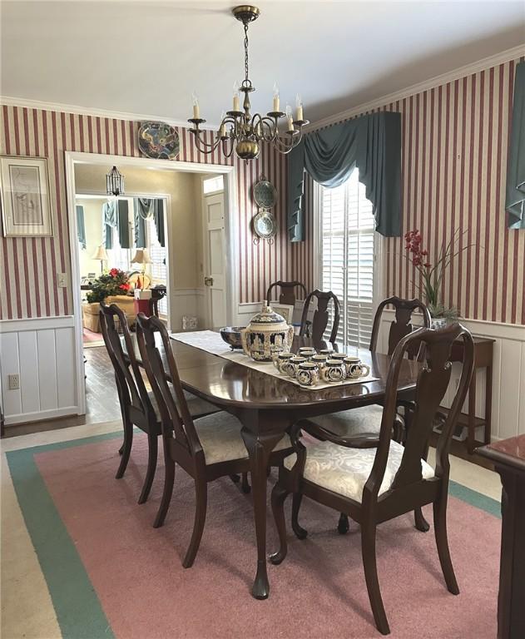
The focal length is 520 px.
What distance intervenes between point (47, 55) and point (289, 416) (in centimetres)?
268

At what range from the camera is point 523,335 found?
11.0 ft

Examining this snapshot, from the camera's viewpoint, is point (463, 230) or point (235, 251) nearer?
point (463, 230)

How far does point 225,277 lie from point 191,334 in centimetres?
178

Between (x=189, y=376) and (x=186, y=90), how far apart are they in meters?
2.45

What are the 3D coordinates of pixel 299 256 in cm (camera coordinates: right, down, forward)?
(40, -67, 557)

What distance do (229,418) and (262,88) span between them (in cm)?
256

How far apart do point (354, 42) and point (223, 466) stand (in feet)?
8.20

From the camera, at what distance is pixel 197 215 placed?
25.6 feet

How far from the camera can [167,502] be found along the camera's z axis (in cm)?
257

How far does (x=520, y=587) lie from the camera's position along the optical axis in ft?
4.36

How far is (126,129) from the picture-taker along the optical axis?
181 inches

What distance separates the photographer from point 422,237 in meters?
4.03

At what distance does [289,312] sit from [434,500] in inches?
121

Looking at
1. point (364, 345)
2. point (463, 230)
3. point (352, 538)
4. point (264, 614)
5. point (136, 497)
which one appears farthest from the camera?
point (364, 345)

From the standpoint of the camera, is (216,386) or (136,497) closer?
(216,386)

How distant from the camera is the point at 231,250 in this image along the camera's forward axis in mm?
5324

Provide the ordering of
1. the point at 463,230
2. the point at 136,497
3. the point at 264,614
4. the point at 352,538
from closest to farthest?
the point at 264,614
the point at 352,538
the point at 136,497
the point at 463,230

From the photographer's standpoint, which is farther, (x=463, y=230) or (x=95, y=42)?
(x=463, y=230)

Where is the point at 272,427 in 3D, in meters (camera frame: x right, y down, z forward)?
(0.04, 0.43, 2.10)

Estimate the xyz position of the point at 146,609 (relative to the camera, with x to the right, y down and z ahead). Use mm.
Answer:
(-448, 1116, 2012)

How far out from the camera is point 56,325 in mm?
4371

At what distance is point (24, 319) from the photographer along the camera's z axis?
4.23 m
